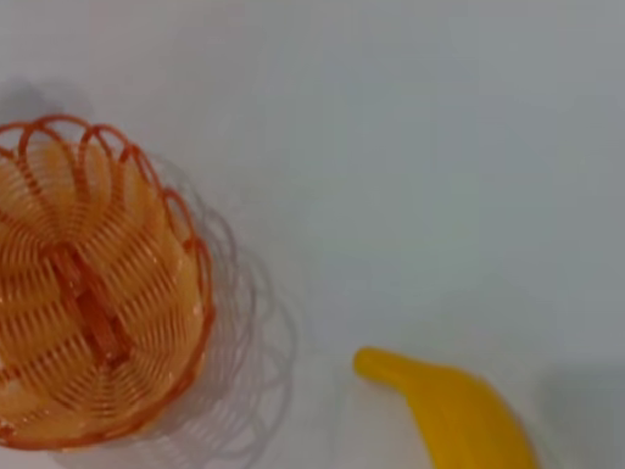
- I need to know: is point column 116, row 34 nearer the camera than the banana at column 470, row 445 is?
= No
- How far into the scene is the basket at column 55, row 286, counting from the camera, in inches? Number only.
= 14
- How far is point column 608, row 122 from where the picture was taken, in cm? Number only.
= 36
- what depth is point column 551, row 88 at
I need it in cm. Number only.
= 38
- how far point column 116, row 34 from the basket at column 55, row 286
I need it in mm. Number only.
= 183
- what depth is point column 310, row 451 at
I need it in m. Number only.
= 0.30
